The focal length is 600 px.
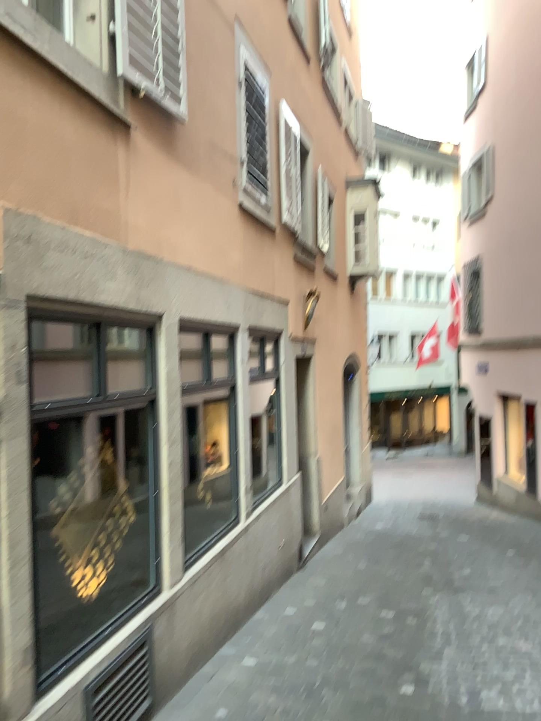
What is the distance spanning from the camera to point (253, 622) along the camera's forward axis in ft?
15.7

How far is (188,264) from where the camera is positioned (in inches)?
160

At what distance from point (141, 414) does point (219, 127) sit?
2.45 metres

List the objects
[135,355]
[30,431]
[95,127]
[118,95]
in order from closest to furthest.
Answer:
1. [30,431]
2. [95,127]
3. [118,95]
4. [135,355]

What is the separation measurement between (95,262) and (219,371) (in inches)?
73.2

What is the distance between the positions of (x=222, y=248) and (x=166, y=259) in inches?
37.4

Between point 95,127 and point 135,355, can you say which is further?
point 135,355

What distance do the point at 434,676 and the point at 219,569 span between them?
162 centimetres

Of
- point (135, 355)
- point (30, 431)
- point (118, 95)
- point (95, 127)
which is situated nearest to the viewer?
point (30, 431)

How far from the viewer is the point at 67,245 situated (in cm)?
271

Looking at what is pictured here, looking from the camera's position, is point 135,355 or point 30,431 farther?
point 135,355

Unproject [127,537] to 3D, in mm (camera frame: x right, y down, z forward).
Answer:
(-813, 1009, 3383)

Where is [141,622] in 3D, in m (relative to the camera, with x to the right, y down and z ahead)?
(-0.71, 1.43, 3.26)

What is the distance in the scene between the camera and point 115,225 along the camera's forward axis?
3.15m

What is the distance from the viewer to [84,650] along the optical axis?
2.80 metres

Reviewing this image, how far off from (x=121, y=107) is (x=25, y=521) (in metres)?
2.15

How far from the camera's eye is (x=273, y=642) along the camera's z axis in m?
4.42

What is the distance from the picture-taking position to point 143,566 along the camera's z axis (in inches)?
140

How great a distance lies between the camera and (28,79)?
2457 millimetres

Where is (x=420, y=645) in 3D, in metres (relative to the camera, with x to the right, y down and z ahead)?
(1.08, 2.09, 4.40)

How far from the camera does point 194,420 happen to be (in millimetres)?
4348

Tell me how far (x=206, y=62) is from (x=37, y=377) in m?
2.90
